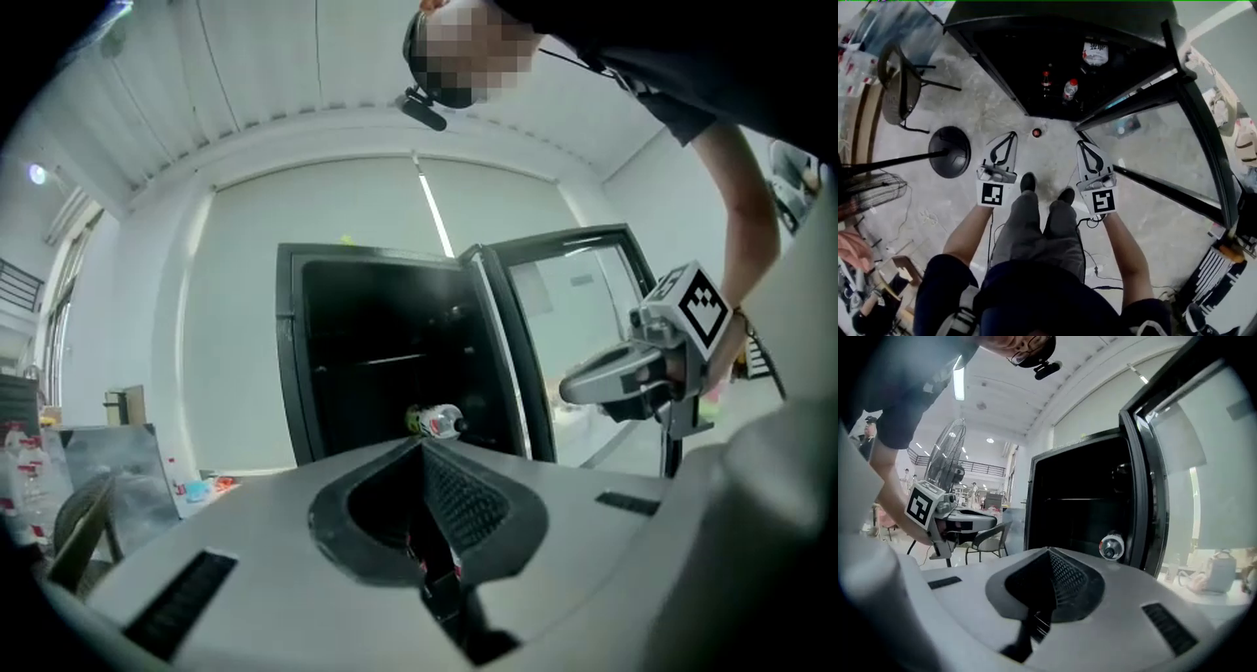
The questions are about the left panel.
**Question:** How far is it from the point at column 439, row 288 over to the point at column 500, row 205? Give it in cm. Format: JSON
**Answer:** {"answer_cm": 144.9}

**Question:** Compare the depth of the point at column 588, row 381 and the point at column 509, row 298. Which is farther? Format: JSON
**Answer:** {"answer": "point at column 509, row 298"}

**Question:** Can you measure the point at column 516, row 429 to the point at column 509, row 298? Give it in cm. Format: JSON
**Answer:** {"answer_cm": 25.4}

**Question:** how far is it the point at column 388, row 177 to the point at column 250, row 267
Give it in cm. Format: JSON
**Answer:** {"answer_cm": 109.5}

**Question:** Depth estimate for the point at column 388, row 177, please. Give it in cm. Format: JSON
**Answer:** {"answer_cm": 117.8}

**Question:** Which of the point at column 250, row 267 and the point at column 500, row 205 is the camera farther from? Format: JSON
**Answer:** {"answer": "point at column 500, row 205"}

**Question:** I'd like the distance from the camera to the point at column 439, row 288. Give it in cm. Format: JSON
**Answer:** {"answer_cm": 39.9}

